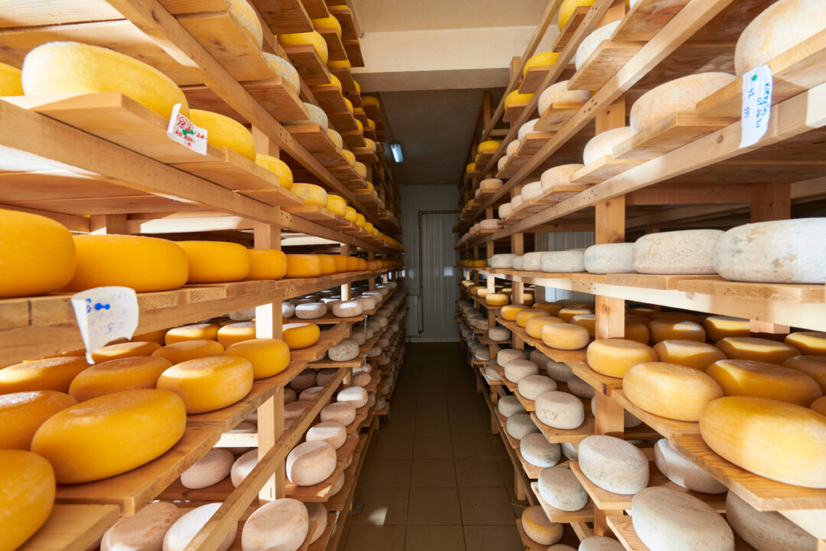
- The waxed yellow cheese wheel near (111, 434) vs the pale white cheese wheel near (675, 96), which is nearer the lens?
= waxed yellow cheese wheel
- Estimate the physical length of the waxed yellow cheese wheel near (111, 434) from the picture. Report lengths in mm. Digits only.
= 261
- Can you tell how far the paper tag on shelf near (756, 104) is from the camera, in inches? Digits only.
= 25.5
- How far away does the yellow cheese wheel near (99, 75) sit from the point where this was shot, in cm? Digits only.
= 63.2
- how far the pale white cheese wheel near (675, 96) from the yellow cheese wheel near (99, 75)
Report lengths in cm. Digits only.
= 109.7
